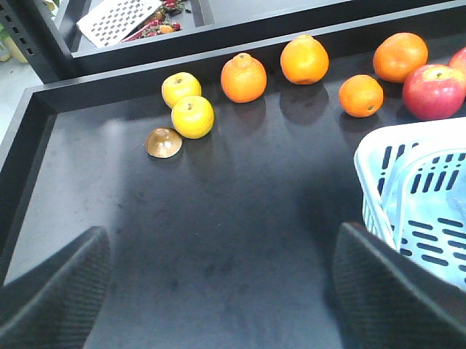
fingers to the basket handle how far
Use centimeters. Around 39.8 centimetres
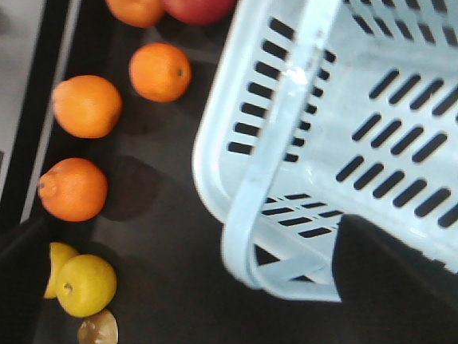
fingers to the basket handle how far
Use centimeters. Around 4.4 centimetres
